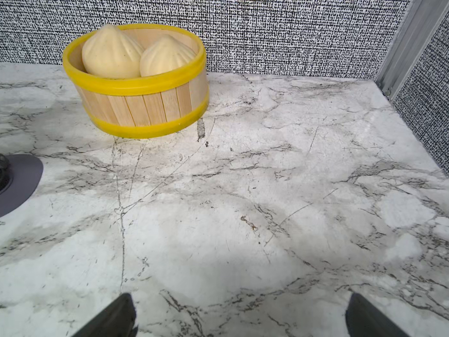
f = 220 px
How far away does the steamer basket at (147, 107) sit from the point where this was shot?
around 239 mm
so is the steamer basket left of the tool tip or what
yes
Up-down offset from the TCP line to the steamer basket, per the wrist camera?
53 mm up
